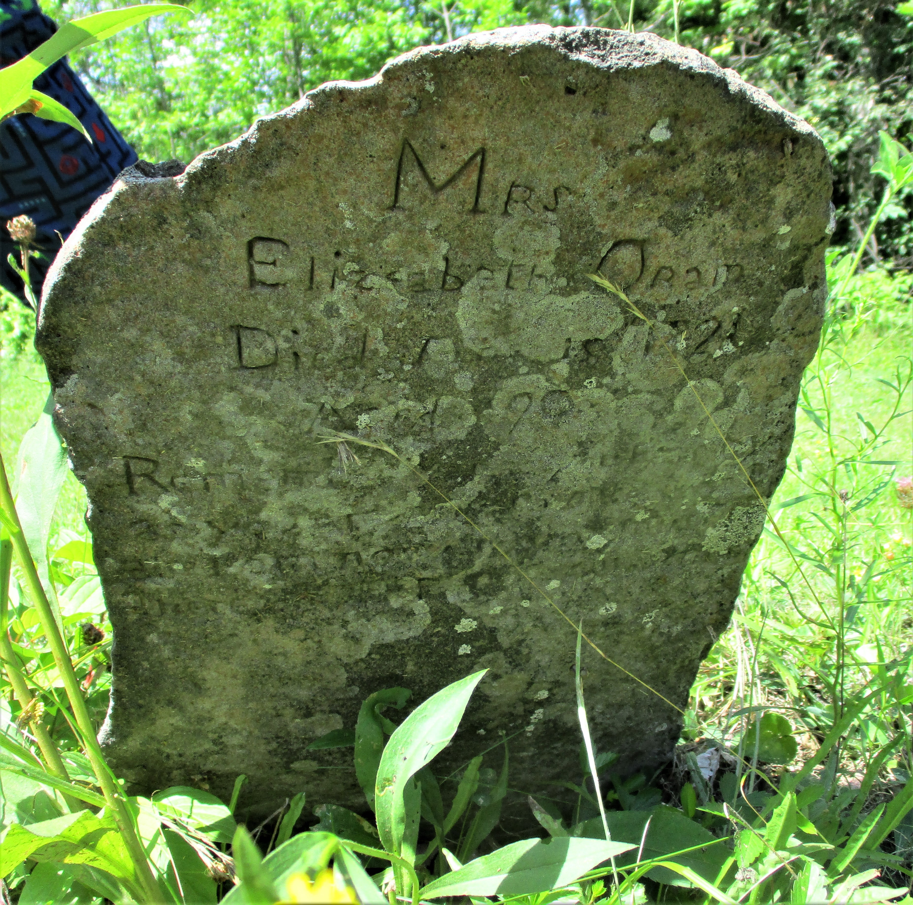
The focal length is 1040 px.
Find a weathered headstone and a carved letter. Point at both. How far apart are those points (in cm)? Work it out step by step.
Weathered headstone: at (461, 383), depth: about 55.4 cm
Carved letter: at (447, 182), depth: about 50.5 cm
Difference in the image plane: about 9.5 cm
Depth difference = 55.4 - 50.5 = 4.9 cm
Straight-line distance = sqrt(difference in the image plane^2 + depth difference^2) = sqrt(9.5^2 + 4.9^2) = 10.7 cm
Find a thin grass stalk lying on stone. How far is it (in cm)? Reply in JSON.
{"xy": [424, 478], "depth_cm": 57.3}
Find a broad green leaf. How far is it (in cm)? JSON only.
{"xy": [39, 488], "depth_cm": 57.1}
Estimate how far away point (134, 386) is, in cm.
52.3
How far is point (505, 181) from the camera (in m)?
0.510
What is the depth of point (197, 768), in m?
0.634
